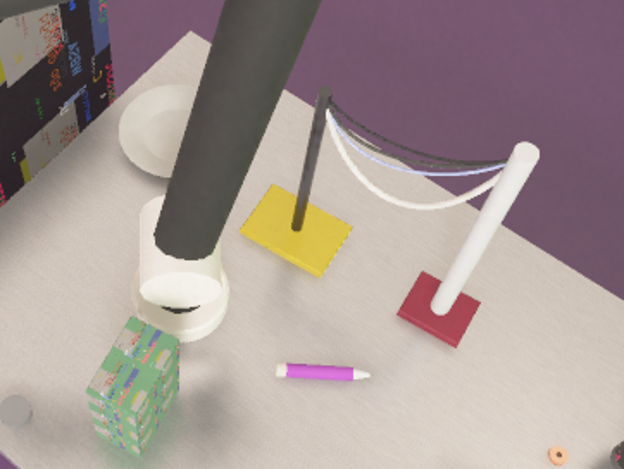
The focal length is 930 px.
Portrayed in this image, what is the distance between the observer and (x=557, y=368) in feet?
4.09

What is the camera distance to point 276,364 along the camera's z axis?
3.886ft

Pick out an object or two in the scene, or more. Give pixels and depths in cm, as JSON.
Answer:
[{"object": "cap", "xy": [14, 412], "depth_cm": 110.5}, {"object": "marker", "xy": [319, 371], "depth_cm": 118.3}, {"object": "box", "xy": [135, 387], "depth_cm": 99.4}]

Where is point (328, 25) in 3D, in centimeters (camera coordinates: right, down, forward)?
(3.9, -51.6, 230.9)

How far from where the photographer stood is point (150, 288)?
107.2 cm

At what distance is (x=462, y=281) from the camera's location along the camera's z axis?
3.813 feet

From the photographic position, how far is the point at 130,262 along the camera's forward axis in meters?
1.24

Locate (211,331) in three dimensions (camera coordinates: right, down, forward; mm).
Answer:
(-130, 125, 1202)

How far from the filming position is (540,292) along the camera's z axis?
4.252 ft

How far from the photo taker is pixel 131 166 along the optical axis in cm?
131.5

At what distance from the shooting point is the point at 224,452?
1.14 m
